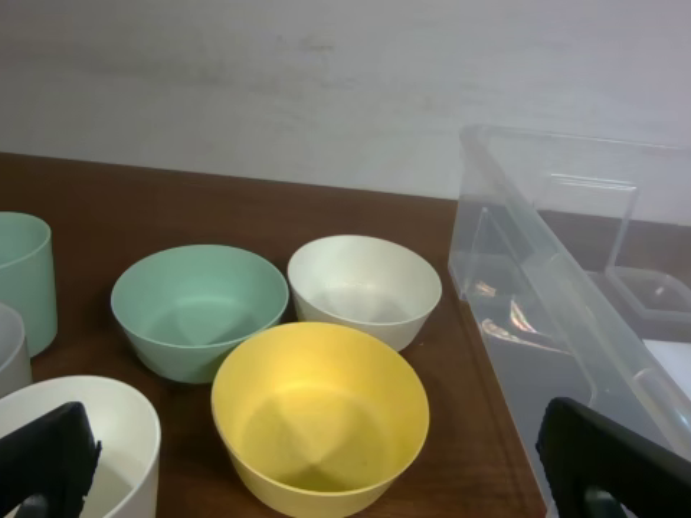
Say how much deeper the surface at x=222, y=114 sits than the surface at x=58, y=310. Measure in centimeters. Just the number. 22
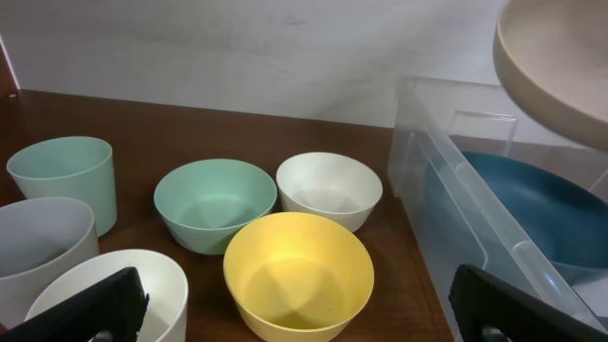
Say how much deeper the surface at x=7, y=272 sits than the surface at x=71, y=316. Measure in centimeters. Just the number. 16
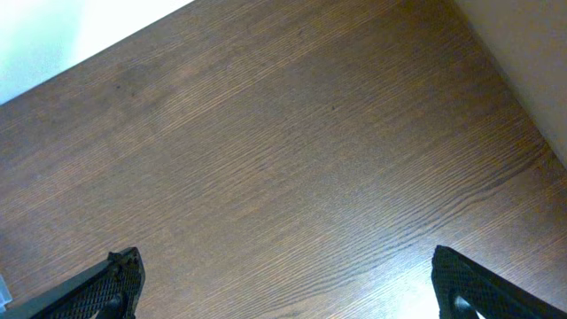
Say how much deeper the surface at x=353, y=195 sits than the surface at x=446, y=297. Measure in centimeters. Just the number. 27
